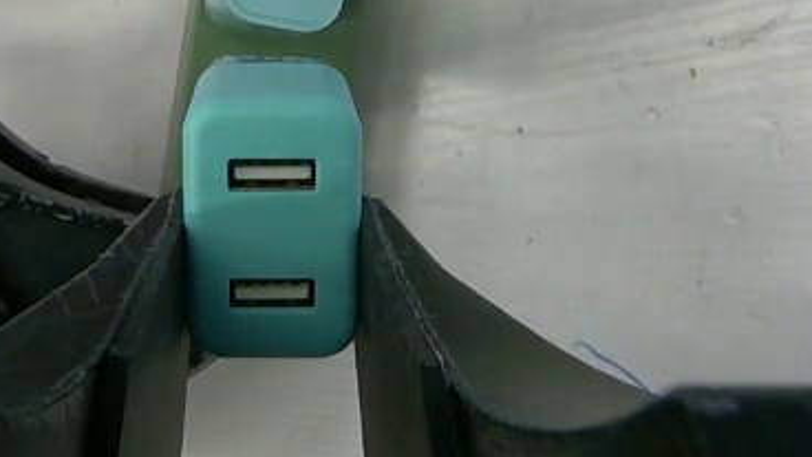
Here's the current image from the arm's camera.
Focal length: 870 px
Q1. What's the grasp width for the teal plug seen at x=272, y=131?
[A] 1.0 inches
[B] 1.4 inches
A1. [A]

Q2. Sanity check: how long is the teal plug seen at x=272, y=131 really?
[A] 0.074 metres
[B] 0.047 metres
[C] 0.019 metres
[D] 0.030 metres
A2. [B]

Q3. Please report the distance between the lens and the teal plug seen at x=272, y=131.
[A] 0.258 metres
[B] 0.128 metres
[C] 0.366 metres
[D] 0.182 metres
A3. [B]

